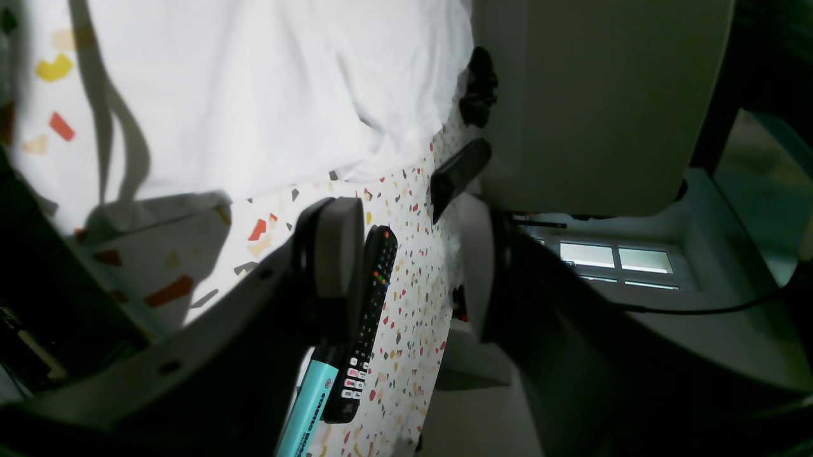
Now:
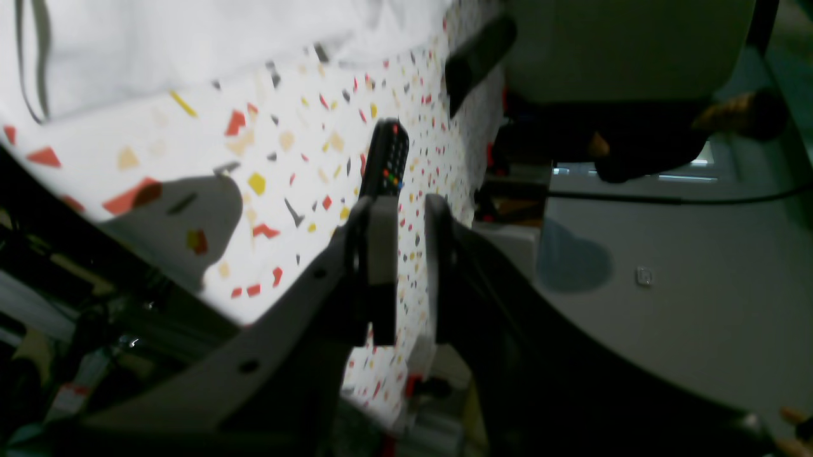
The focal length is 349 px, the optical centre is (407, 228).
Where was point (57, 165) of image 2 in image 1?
[118, 264]
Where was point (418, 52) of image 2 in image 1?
[409, 170]
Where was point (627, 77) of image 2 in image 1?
[586, 195]
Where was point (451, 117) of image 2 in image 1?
[434, 222]
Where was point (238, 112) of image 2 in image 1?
[262, 220]
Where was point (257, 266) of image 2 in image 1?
hidden
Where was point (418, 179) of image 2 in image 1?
[402, 279]
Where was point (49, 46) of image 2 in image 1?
[145, 176]
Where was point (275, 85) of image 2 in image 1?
[294, 198]
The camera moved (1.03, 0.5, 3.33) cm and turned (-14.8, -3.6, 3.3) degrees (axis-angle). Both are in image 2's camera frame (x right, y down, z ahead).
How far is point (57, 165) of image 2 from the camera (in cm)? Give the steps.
Match in image 1: (118, 264)
Lens distortion: small
Corrected for the turn = (118, 264) rotated by (14.8, 3.6, -3.3) degrees = (153, 189)
Shift in x = 153 - 57 = 96 px
Pixels from centre = 153 - 407 = -254 px
Depth = (focal length × move right - pixels from centre × move ahead) / shift = (349 × 1.03 - (-254) × 3.33) / 96 = (359.47 - (-845.82)) / 96 = 1205.29 / 96 = 12.6 cm
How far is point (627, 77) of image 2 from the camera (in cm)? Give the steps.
Match in image 1: (586, 195)
Lens distortion: small
Corrected for the turn = (586, 195) rotated by (14.8, 3.6, -3.3) degrees = (623, 84)
Shift in y = 84 - 77 = 7 px, too small to triangulate
Depth ≈ 77.1 cm
